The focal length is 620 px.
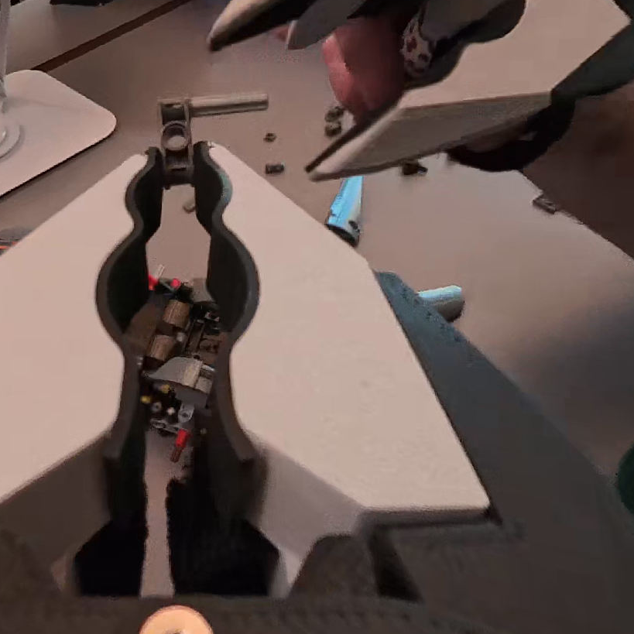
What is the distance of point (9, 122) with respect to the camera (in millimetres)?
504

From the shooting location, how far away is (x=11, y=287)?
0.084 metres

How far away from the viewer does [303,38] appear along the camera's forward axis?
0.642ft

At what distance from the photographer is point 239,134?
20.81 inches

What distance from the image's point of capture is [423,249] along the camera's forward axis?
1.498ft

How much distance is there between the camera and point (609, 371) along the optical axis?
0.409 meters

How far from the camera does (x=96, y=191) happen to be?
0.347 feet

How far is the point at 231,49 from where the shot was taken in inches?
24.49

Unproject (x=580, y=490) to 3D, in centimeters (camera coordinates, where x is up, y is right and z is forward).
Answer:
(-1.6, 2.6, 7.6)

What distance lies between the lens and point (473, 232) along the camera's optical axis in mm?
472
